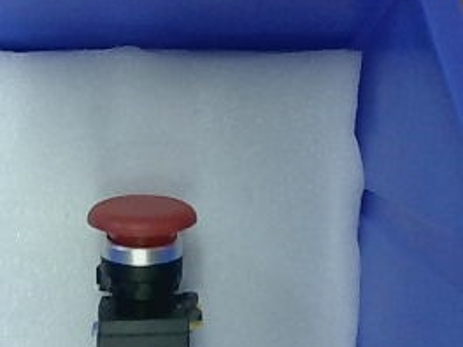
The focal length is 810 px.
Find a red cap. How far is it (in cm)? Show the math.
Location: (132, 219)
Edges: (88, 220), (195, 220)
Span in pixels = 195 - 88 = 107 px
Physical span ≈ 3.6 cm
Distance from the camera = focal length * physical span / span in pixels = 810 * 3.6 / 107 = 27.3 cm
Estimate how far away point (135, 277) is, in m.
0.277
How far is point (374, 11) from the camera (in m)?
0.272
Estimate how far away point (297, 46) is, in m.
0.298
